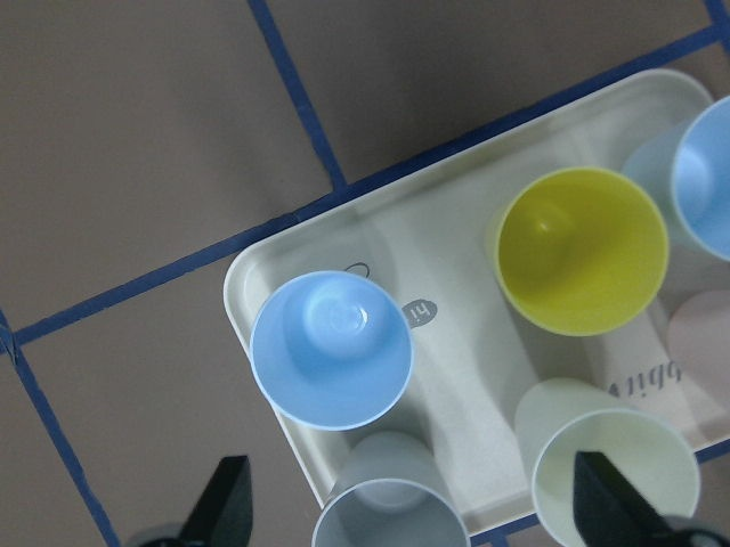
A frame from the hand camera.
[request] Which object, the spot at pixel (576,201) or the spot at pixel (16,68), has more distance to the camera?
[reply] the spot at pixel (16,68)
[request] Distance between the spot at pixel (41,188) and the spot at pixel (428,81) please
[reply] roughly 24.7 cm
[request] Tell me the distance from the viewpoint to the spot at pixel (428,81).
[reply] roughly 31.3 cm
